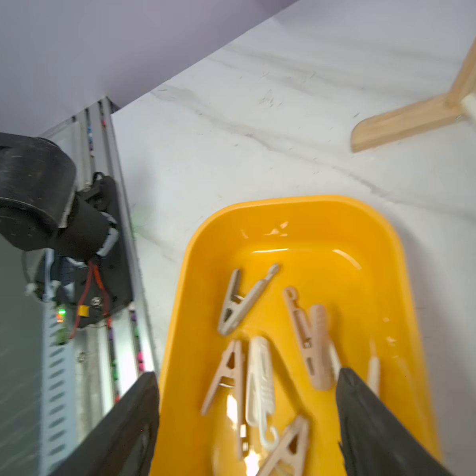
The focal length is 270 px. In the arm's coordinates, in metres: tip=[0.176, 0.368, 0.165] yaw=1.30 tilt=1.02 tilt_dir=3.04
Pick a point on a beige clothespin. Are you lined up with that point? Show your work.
Beige clothespin: at (313, 339)
Going straight down, the gripper lands at: (293, 396)
Error right in the image ~ 0.021 m
Error up in the image ~ 0.035 m
Image right, in the arm's axes = (cos(yaw), sin(yaw)) = (cos(1.30), sin(1.30)) = (0.267, 0.964)
Image up, in the arm's axes = (-sin(yaw), cos(yaw)) = (-0.964, 0.267)
Move = error right * image right + error up * image up = 0.021 * (0.267, 0.964) + 0.035 * (-0.964, 0.267) = (-0.028, 0.030) m
Target = tip + move = (0.176, 0.368) + (-0.028, 0.030) = (0.148, 0.398) m
Length of the move = sqrt((-0.028)**2 + 0.030**2) = 0.041 m
Lined up (within 0.02 m)? 0.041 >= 0.02, so no
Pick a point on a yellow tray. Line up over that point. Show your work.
Yellow tray: at (334, 246)
Going straight down, the gripper lands at: (293, 396)
Error right in the image ~ 0.049 m
Error up in the image ~ 0.111 m
Image right, in the arm's axes = (cos(yaw), sin(yaw)) = (cos(1.30), sin(1.30)) = (0.267, 0.964)
Image up, in the arm's axes = (-sin(yaw), cos(yaw)) = (-0.964, 0.267)
Move = error right * image right + error up * image up = 0.049 * (0.267, 0.964) + 0.111 * (-0.964, 0.267) = (-0.094, 0.077) m
Target = tip + move = (0.176, 0.368) + (-0.094, 0.077) = (0.082, 0.445) m
Length of the move = sqrt((-0.094)**2 + 0.077**2) = 0.122 m
Lined up before moving (within 0.02 m)? 0.122 >= 0.02, so no
